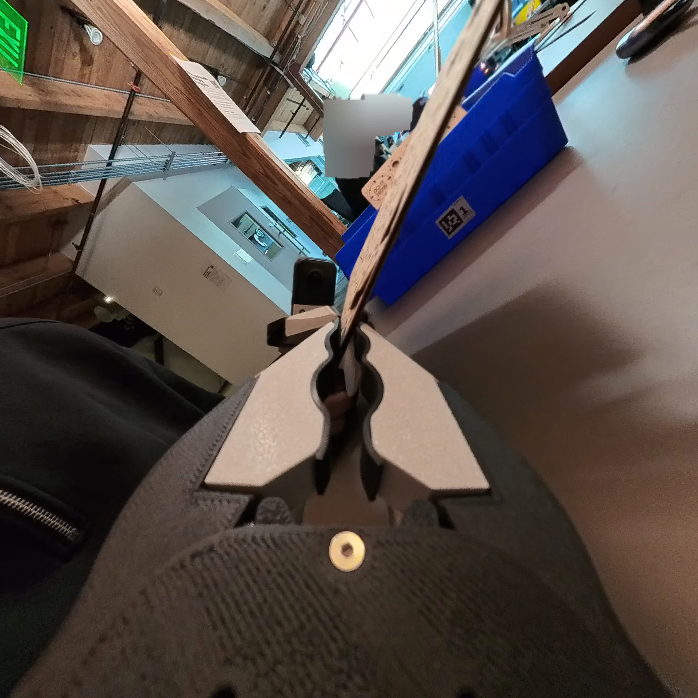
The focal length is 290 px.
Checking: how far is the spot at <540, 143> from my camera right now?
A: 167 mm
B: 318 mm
B
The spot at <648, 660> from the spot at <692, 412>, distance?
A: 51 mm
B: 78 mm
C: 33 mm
B
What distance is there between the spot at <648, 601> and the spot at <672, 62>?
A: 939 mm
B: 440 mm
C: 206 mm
B
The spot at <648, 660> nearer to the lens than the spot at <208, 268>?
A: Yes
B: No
A
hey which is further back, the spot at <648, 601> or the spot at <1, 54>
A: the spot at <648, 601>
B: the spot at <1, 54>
B
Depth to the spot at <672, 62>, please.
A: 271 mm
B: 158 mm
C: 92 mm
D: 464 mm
A
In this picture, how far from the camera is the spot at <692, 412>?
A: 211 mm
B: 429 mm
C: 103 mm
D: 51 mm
C
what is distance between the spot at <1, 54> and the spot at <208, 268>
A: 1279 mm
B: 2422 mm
B
